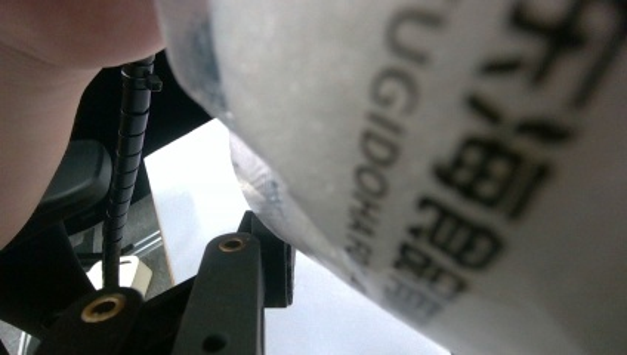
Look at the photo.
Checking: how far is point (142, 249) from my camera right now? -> 1.214 m.
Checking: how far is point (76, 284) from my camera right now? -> 0.304 m.
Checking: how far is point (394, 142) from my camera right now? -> 0.046 m.
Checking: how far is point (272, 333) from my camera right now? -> 0.210 m.
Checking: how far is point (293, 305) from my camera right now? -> 0.219 m.
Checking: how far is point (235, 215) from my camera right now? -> 0.290 m.
